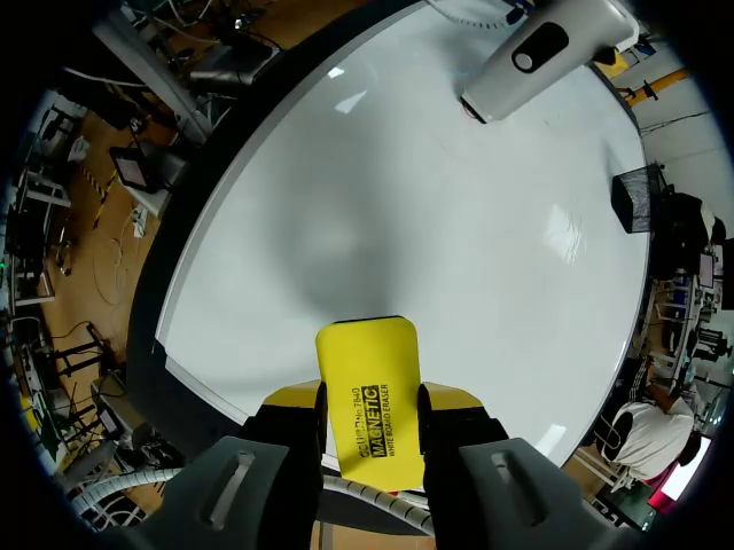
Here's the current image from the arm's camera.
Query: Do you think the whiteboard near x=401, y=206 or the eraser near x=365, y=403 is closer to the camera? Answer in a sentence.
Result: The whiteboard near x=401, y=206 and the eraser near x=365, y=403 differ in depth, and the closer of them is the eraser.
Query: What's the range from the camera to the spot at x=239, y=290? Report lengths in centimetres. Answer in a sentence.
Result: In camera coordinates, the spot at x=239, y=290 has a depth of 17 cm.
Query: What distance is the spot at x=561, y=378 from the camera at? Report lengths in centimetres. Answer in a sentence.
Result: In camera coordinates, the spot at x=561, y=378 has a depth of 20 cm.
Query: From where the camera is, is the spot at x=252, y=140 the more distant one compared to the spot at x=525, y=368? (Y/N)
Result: N
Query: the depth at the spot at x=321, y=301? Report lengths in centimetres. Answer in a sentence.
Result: The image puts the spot at x=321, y=301 at a depth of 18 cm.
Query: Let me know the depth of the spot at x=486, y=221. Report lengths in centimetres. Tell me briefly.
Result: The spot at x=486, y=221 sits 19 cm from the camera.
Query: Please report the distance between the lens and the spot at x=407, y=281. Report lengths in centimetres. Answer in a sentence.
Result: Seen from the camera, the spot at x=407, y=281 lies at a depth of 18 cm.
